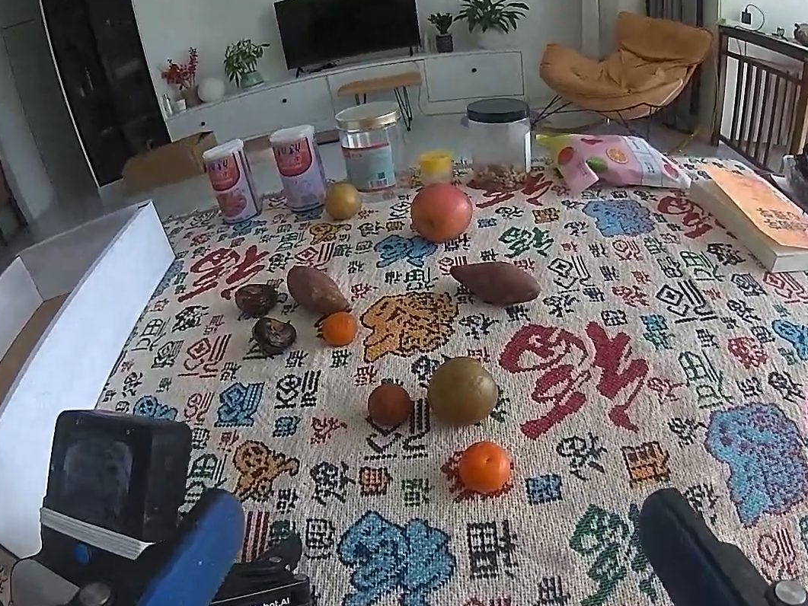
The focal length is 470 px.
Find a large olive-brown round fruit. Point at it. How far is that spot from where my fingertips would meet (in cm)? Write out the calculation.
Where the fingertips would meet: pixel (442, 486), depth ≈ 12.9 cm
Large olive-brown round fruit: pixel (463, 391), depth ≈ 32.4 cm
Ahead = object depth - fingertip depth = 32.4 - 12.9 = 19.5 cm
Right of the fingertips ≈ 1.6 cm
Down from the fingertips ≈ -1.3 cm
Straight-line distance = sqrt(ahead^2 + right^2 + down^2) = sqrt(19.5^2 + 1.6^2 + (-1.3)^2) = 19.6 cm
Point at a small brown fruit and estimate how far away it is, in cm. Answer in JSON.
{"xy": [391, 405], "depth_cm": 34.0}
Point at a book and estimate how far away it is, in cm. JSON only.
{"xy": [784, 240], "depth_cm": 42.8}
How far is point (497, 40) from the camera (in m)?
2.47
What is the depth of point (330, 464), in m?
0.33
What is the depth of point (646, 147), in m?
0.61
